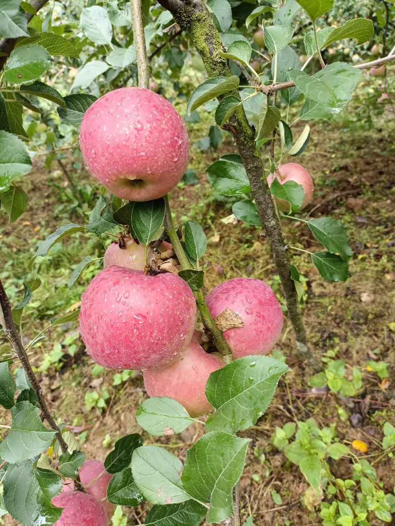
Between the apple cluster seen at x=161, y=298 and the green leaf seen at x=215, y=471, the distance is 12.9 centimeters.
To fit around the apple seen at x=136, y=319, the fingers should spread 8.8 centimeters.
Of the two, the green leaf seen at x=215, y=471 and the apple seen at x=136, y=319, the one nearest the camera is the green leaf.
